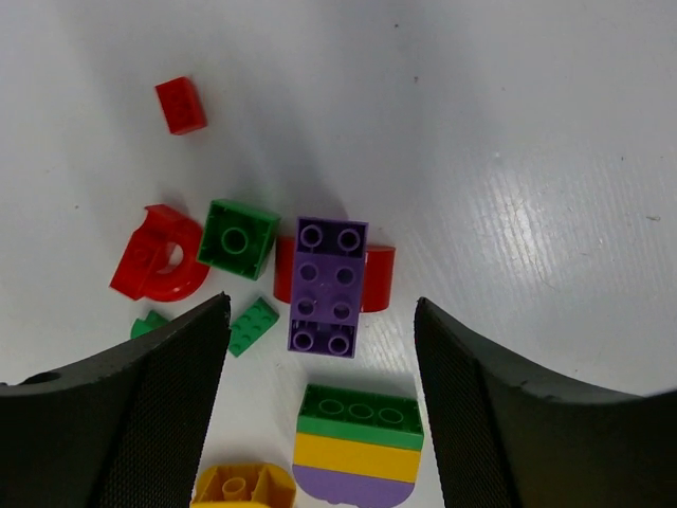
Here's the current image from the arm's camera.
Between the stacked block located at (358, 445) and the green square brick located at (238, 238), which has the larger pixel column number, counting from the image's left edge: the stacked block located at (358, 445) or the green square brick located at (238, 238)?
the stacked block
If you crop this photo from the bottom edge upward, is the stacked block located at (358, 445) the last of the two to be cut away, compared with the green square brick located at (238, 238)?
no
If a banner gradually covered the image from the bottom up, which of the purple brick located at (328, 286) or the stacked block located at (358, 445) would be hidden first?
the stacked block
In a frame centered on the stacked block located at (358, 445) with image x pointing right, is the x coordinate of the green square brick located at (238, 238) negative or positive?
negative
